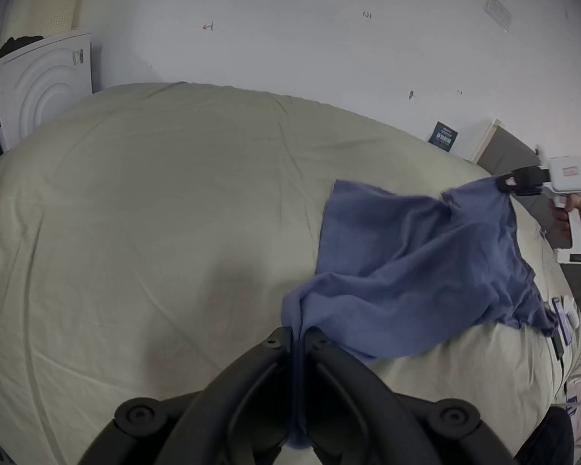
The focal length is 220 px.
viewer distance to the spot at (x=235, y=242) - 21.1 cm
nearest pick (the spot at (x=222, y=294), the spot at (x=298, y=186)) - The spot at (x=222, y=294)
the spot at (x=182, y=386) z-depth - 11.8 cm
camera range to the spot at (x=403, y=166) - 46.1 cm
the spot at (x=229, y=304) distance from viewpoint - 16.9 cm
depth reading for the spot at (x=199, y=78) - 76.3 cm
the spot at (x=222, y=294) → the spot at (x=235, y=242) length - 5.7 cm
